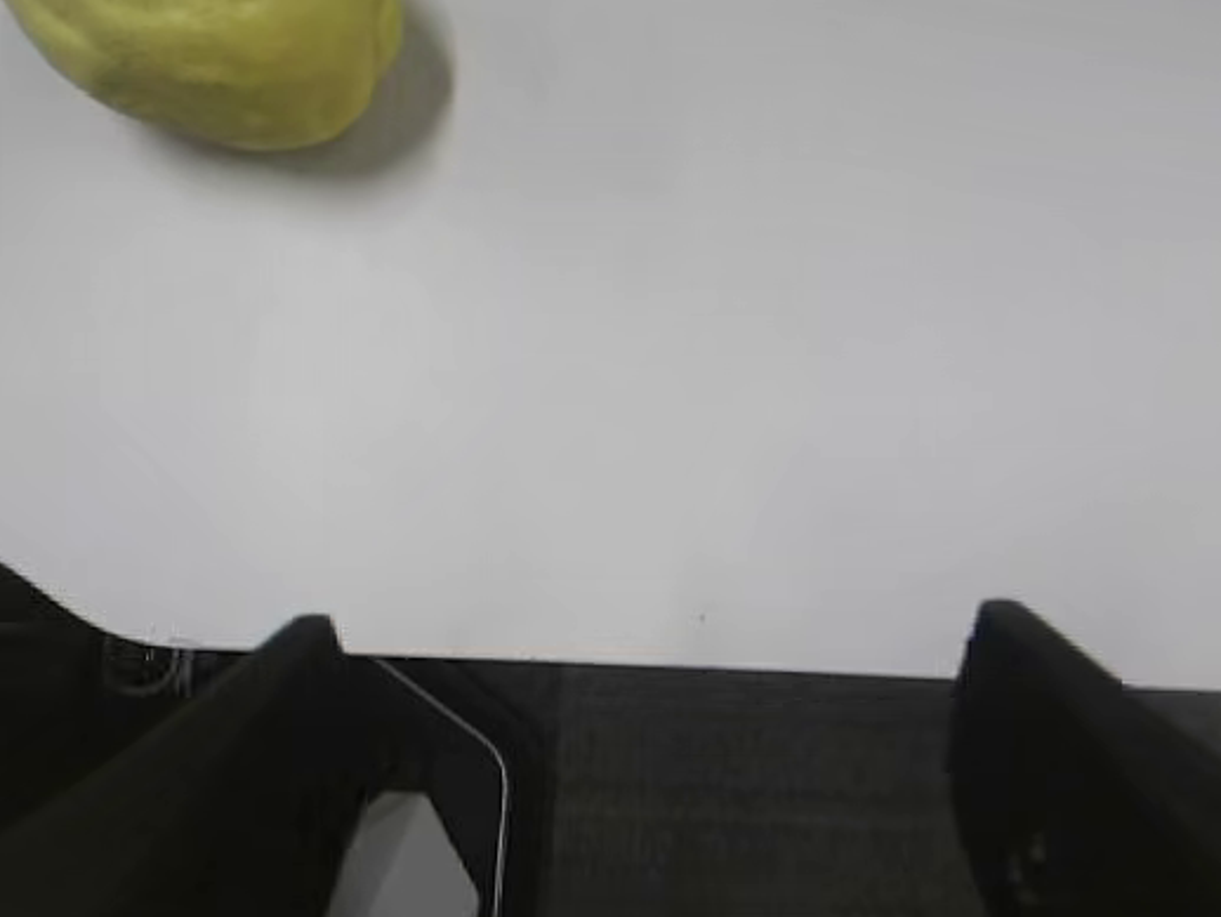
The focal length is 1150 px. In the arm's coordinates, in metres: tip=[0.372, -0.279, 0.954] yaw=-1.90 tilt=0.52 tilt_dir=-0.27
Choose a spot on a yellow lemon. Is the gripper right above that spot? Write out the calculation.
Yellow lemon: at (206, 34)
Where the gripper would land: (677, 625)
Offset right in the image ≈ -0.100 m
Offset up in the image ≈ 0.131 m
Image right, in the arm's axes = (cos(yaw), sin(yaw)) = (cos(-1.90), sin(-1.90)) = (-0.323, -0.946)
Image up, in the arm's axes = (-sin(yaw), cos(yaw)) = (0.946, -0.323)
Move = offset right × image right + offset up × image up = -0.100 × (-0.323, -0.946) + 0.131 × (0.946, -0.323) = (0.156, 0.052) m
Goal = tip + move = (0.372, -0.279) + (0.156, 0.052) = (0.528, -0.227) m
Distance to move = √(0.156² + 0.052²) = 0.164 m
Lined up (within 0.02 m)? 0.164 ≥ 0.02, so no
